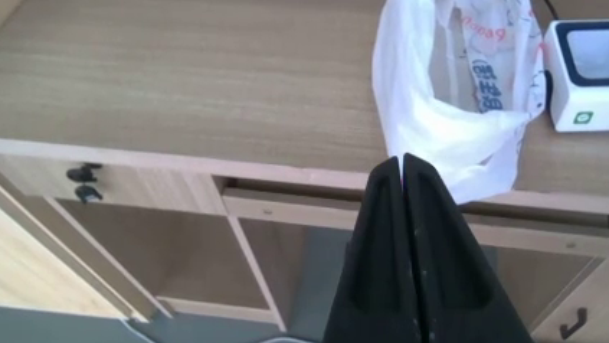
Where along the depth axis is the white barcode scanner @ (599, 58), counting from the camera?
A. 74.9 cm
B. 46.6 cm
B
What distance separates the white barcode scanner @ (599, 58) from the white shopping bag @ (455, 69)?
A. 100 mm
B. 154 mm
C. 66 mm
B
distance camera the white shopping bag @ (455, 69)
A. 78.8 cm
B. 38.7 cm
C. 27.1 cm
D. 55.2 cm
D
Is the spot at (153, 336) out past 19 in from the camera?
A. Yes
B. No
A
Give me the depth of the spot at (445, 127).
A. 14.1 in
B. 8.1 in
A
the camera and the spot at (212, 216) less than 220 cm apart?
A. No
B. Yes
B
